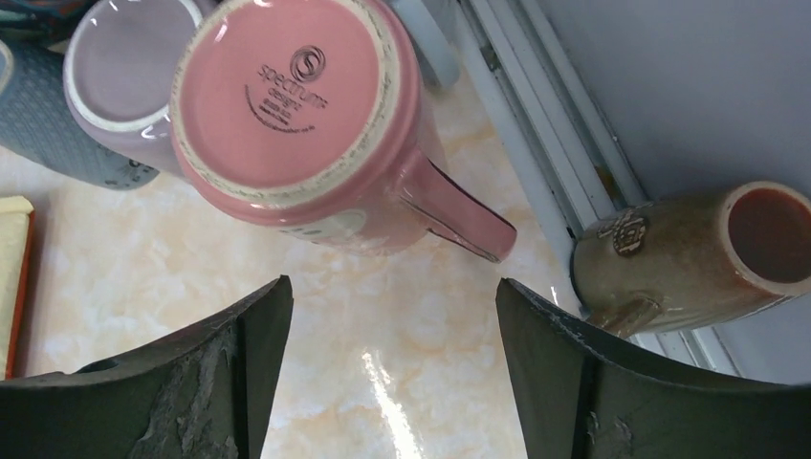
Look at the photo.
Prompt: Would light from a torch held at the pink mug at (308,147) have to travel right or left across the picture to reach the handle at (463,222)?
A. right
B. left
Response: A. right

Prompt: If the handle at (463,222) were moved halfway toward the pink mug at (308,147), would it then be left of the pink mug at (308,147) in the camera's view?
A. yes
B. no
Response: B. no

